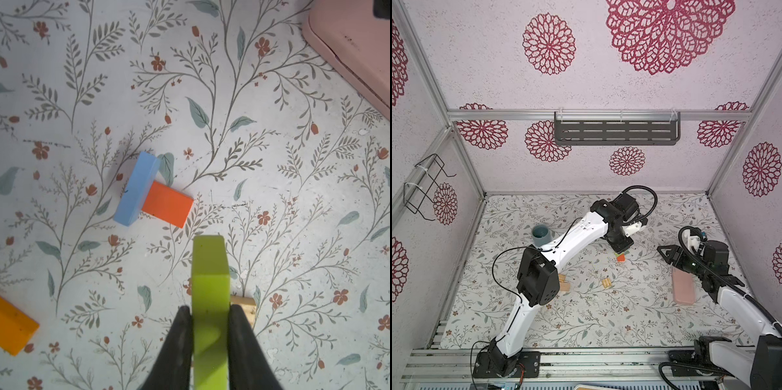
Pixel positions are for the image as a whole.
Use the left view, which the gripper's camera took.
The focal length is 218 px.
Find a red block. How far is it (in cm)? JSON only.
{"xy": [168, 204], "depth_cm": 21.4}
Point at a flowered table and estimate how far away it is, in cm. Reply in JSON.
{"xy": [307, 209], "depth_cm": 23.7}
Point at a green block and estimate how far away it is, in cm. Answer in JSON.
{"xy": [211, 270], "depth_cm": 8.4}
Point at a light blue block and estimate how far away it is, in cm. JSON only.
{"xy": [137, 188], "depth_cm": 18.4}
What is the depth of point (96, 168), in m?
0.223
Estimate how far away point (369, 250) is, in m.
0.244
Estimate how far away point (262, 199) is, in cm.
23.3
